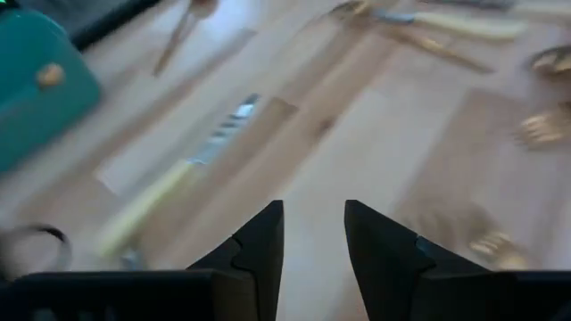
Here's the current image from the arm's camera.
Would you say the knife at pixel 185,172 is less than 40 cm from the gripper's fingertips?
Yes.
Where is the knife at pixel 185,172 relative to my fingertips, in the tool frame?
11.3 cm left, then 5.1 cm down, then 17.0 cm forward.
